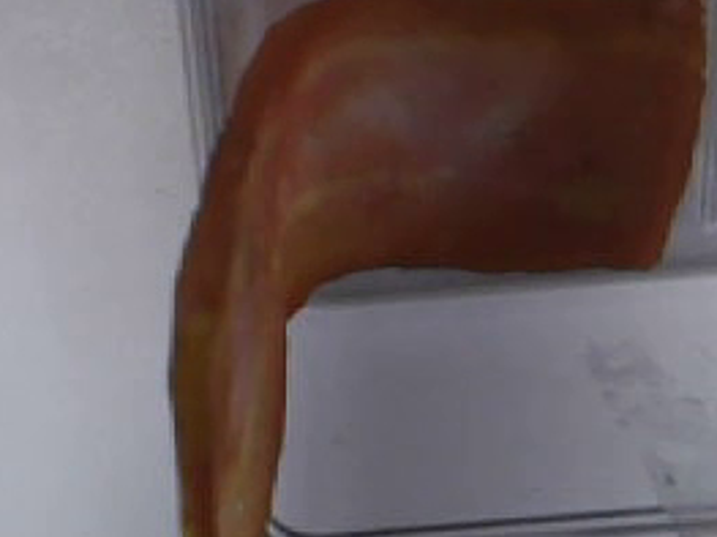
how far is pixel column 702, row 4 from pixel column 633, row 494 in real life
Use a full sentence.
The 3D distance between pixel column 633, row 494 and pixel column 702, row 4 comes to 6.6 cm.
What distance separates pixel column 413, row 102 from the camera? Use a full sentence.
From the lens, pixel column 413, row 102 is about 18.5 cm away.
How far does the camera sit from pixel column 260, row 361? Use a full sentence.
The z-distance from the camera to pixel column 260, row 361 is 14.1 cm.
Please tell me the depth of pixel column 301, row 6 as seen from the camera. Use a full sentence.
In this image, the depth of pixel column 301, row 6 is roughly 17.0 cm.
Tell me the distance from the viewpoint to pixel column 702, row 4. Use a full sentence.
The camera depth at pixel column 702, row 4 is 18.7 cm.
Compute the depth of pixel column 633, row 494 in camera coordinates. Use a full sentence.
The camera is separated from pixel column 633, row 494 by 17.8 cm.
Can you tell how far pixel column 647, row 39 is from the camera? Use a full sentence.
From where the picture was taken, pixel column 647, row 39 is about 18.6 cm away.
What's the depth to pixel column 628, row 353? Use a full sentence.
The z-distance from the camera to pixel column 628, row 353 is 20.7 cm.
